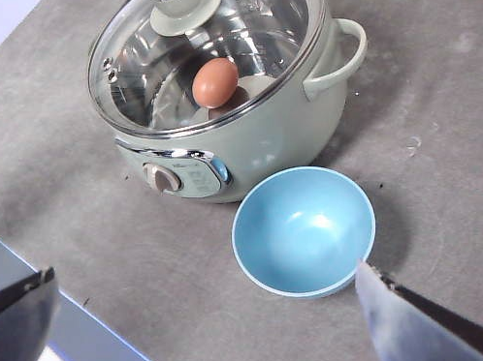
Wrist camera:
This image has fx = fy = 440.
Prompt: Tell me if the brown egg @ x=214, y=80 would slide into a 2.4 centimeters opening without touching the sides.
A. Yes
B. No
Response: B. No

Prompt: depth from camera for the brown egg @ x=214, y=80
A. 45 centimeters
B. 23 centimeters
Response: A. 45 centimeters

